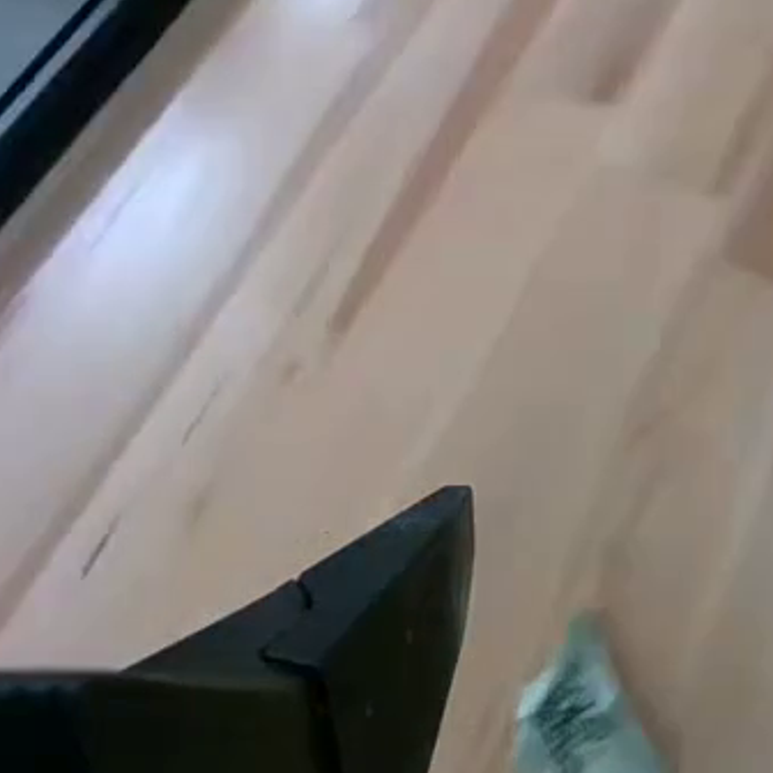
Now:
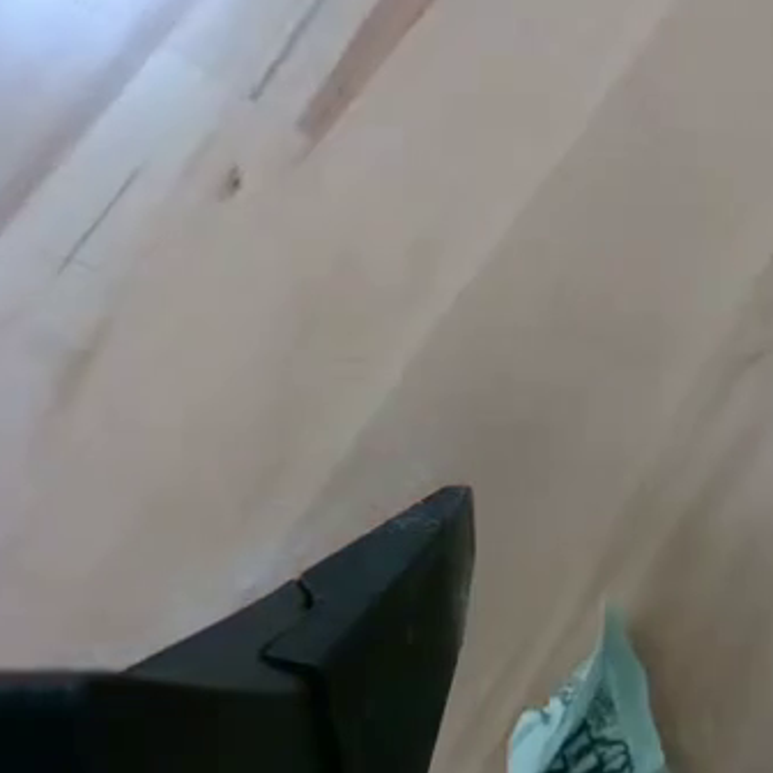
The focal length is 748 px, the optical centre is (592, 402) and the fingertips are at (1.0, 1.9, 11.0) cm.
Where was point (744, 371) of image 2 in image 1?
[640, 439]
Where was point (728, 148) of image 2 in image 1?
[611, 295]
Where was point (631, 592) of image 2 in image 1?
[587, 592]
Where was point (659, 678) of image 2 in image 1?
[616, 645]
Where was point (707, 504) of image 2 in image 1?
[628, 529]
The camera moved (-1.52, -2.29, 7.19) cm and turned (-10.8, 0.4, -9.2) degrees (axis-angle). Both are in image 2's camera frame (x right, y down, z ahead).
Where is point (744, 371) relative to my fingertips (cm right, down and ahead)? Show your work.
In image 1: (640, 439)
Lens distortion: small
With the camera's turn undone = (640, 439) rotated by (10.8, -0.4, 9.2) degrees = (640, 305)
Disparity in x = 640 - 744 = -104 px
Pixels from centre = 640 - 592 = 48 px
Depth = (focal length * move right - pixels from centre * move ahead) / disparity = (748 * (-1.52) - 48 * 7.19) / (-104) = (-1136.96 - 345.12) / (-104) = -1482.08 / (-104) = 14.3 cm
Right of the camera = (x - centre x) * depth / focal length = (744 - 592) * 14.3 / 748 = 2.9 cm
Down from the camera = (y - centre y) * depth / focal length = (371 - 402) * 14.3 / 748 = -0.6 cm
From the fingertips = (right, down, depth) - fingertips = (2.9, -0.6, 14.3) - (1.0, 1.9, 11.0) = (1.9, -2.5, 3.3) cm
Between the fingers? no
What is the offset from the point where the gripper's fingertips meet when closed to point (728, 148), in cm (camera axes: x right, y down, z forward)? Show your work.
In image 1: (611, 295)
Lens distortion: small
With the camera's turn undone = (611, 295) rotated by (10.8, -0.4, 9.2) degrees = (636, 150)
Disparity in x = 636 - 728 = -92 px
Pixels from centre = 636 - 592 = 44 px
Depth = (focal length * move right - pixels from centre * move ahead) / disparity = (748 * (-1.52) - 44 * 7.19) / (-92) = (-1136.96 - 316.36) / (-92) = -1453.32 / (-92) = 15.8 cm
Right of the camera = (x - centre x) * depth / focal length = (728 - 592) * 15.8 / 748 = 2.9 cm
Down from the camera = (y - centre y) * depth / focal length = (148 - 402) * 15.8 / 748 = -5.4 cm
From the fingertips = (right, down, depth) - fingertips = (2.9, -5.4, 15.8) - (1.0, 1.9, 11.0) = (1.9, -7.3, 4.8) cm
Between the fingers? no
